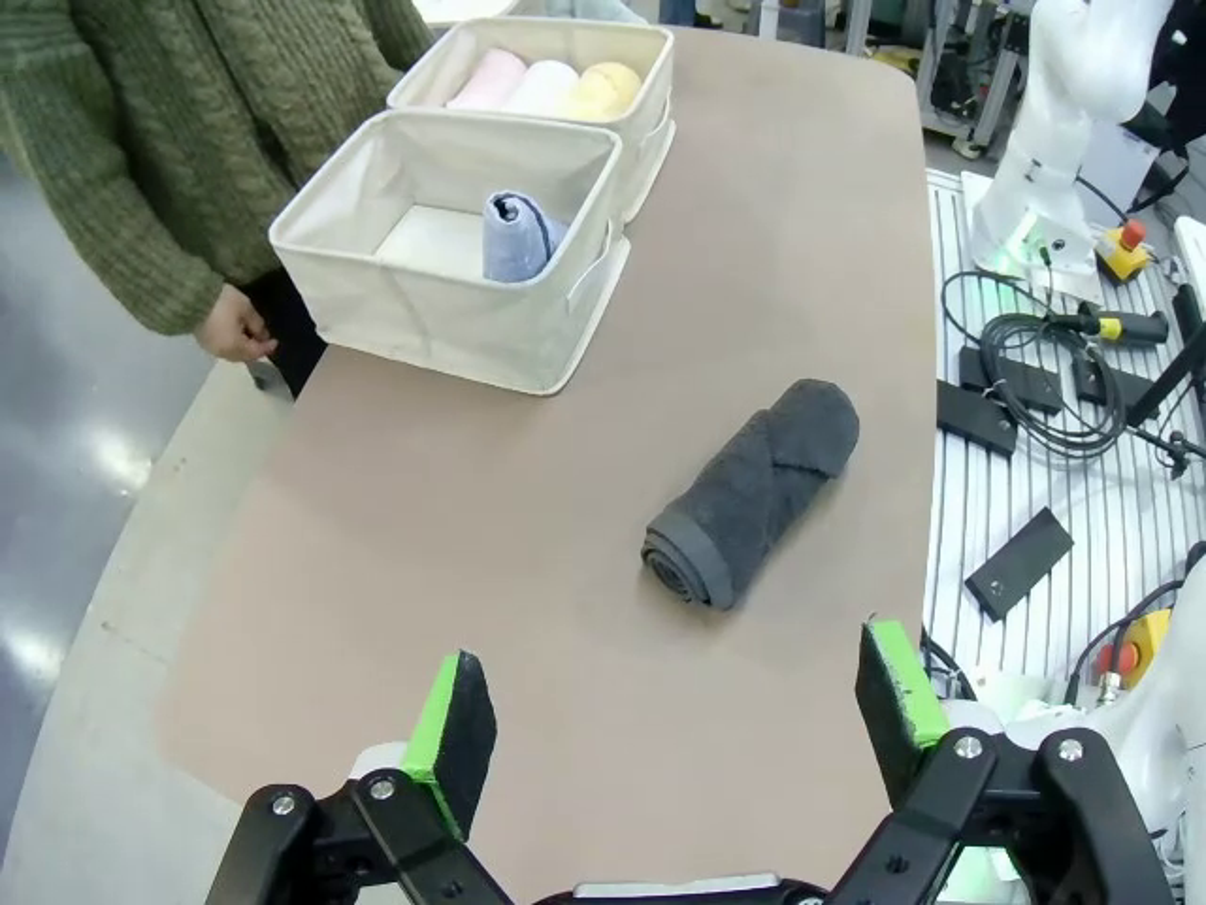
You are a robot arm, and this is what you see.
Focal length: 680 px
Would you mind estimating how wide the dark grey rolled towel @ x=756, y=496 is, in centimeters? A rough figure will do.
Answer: My estimate is 8 cm.
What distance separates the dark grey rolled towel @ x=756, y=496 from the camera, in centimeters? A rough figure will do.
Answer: Depth: 47 cm.
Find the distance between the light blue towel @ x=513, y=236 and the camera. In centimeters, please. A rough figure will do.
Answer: Roughly 46 cm from the viewpoint.
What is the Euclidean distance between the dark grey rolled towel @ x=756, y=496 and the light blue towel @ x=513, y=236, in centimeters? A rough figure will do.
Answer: Approximately 25 cm.
